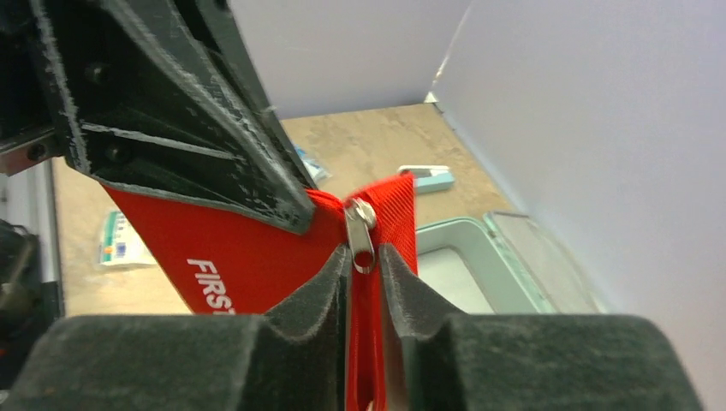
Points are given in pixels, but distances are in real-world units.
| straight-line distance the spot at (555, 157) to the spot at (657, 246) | 21 cm. |
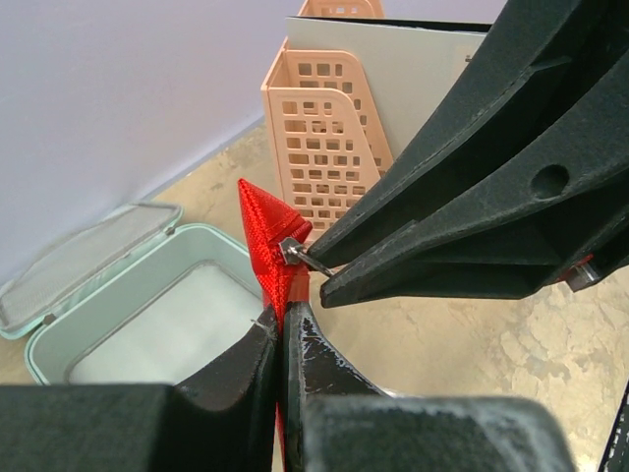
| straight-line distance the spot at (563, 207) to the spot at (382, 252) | 6 cm. |
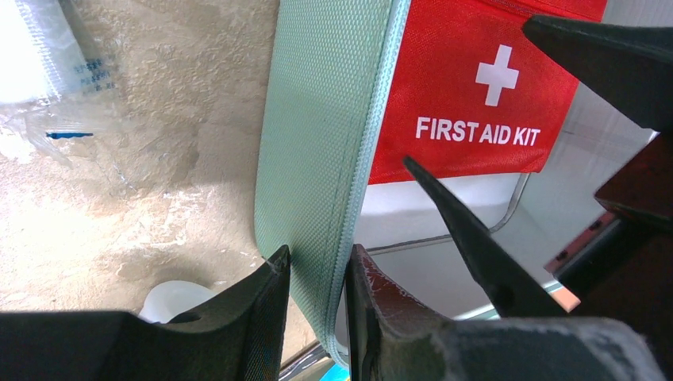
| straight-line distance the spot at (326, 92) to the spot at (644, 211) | 13 cm. |
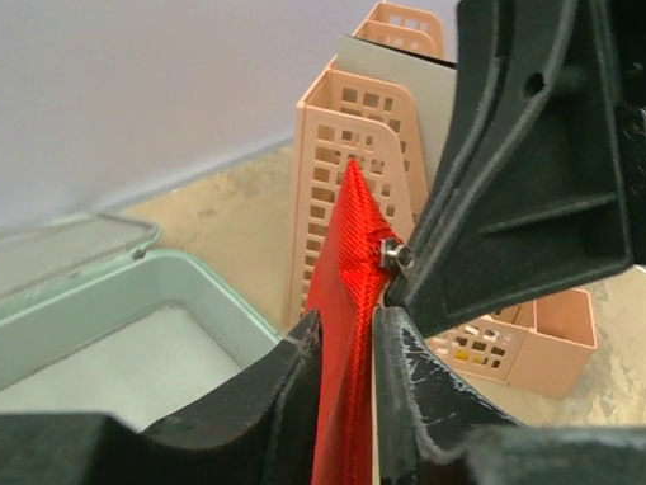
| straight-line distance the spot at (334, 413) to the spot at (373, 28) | 57 cm. |
